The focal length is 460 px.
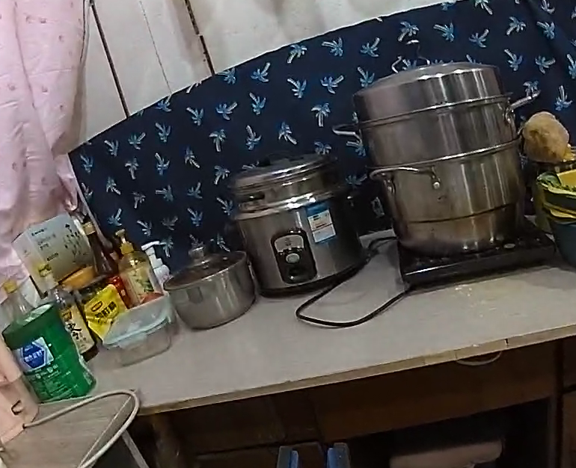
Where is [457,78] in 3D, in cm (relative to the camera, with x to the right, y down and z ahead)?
(26.6, -26.8, 69.7)

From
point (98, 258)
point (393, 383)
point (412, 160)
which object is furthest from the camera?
point (98, 258)

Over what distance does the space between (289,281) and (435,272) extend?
29.4cm

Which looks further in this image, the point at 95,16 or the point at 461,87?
the point at 95,16

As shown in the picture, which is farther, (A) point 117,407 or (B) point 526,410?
(B) point 526,410

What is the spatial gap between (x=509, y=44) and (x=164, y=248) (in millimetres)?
1077

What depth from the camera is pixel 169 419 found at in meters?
0.82

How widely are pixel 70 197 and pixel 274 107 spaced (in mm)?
649

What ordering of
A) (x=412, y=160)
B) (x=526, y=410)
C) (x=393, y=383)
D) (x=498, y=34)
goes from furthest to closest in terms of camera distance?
(x=498, y=34), (x=526, y=410), (x=412, y=160), (x=393, y=383)

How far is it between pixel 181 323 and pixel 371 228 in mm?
526

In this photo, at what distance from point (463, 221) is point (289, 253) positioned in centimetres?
33.5

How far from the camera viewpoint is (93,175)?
126.9 cm

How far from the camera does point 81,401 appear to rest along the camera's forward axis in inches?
27.44

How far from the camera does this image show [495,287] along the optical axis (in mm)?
710

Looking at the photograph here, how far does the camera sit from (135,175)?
4.105 feet

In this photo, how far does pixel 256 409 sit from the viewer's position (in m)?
0.78

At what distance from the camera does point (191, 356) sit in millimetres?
819

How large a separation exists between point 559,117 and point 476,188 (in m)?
0.41

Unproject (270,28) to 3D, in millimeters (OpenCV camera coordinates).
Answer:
(-52, -565, 1177)

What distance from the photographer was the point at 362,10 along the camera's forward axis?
3.691 feet

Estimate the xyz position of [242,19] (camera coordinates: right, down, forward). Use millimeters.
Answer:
(-127, -602, 1182)

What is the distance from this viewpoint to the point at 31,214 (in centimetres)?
112.0

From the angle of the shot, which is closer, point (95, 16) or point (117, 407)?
point (117, 407)
